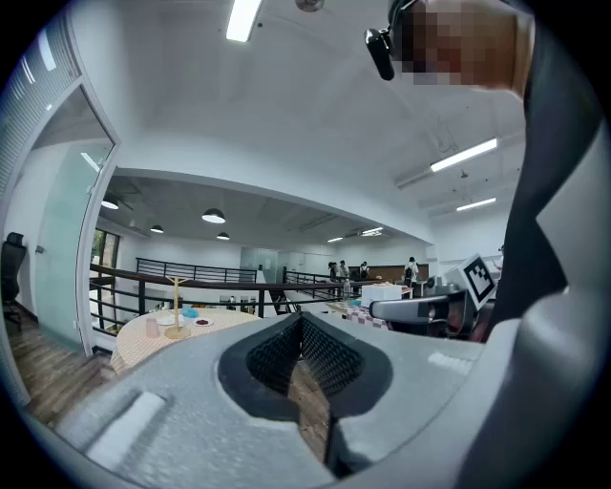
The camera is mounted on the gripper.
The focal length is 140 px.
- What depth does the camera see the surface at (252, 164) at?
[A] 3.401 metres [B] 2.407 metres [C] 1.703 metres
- C
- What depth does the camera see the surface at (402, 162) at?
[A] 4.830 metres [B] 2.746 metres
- B
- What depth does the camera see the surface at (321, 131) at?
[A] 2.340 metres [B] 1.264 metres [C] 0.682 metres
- A
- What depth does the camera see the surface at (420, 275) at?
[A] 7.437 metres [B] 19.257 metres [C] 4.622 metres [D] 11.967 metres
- C
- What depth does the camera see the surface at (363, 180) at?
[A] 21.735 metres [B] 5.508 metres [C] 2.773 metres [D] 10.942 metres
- C
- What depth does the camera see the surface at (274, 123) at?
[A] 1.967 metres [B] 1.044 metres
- A
